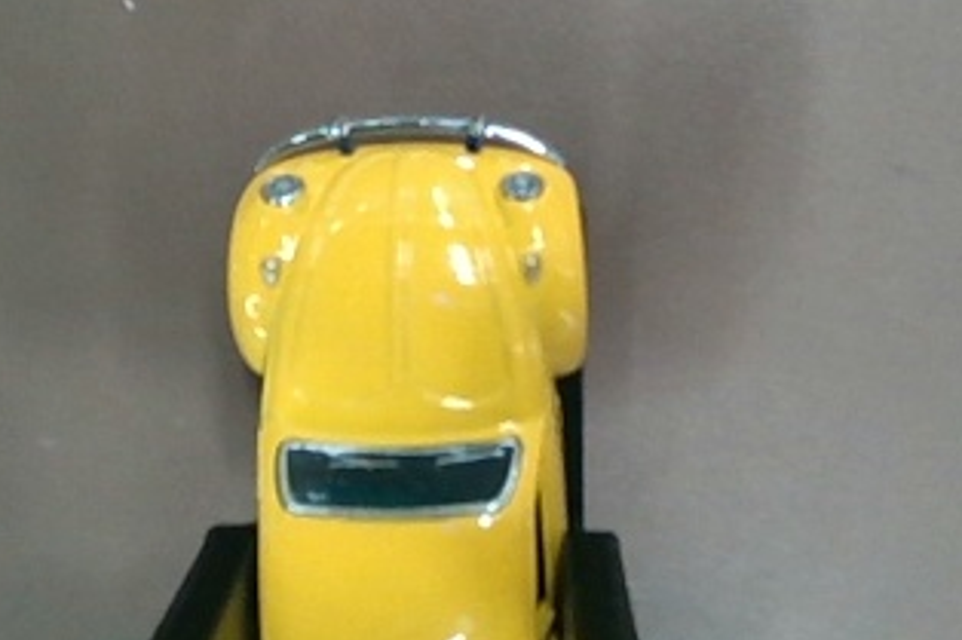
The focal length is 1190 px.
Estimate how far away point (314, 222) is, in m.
0.150
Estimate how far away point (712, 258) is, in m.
0.172
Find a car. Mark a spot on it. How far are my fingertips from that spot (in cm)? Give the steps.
Where the fingertips would meet: at (419, 598), depth ≈ 16.4 cm
Car: at (409, 473), depth ≈ 14.3 cm
Ahead = object depth - fingertip depth = 14.3 - 16.4 = -2.1 cm
Right of the fingertips ≈ 0.0 cm
Down from the fingertips ≈ -2.3 cm
Total distance = sqrt(ahead^2 + right^2 + down^2) = sqrt((-2.1)^2 + 0.0^2 + (-2.3)^2) = 3.1 cm
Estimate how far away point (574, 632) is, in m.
0.132
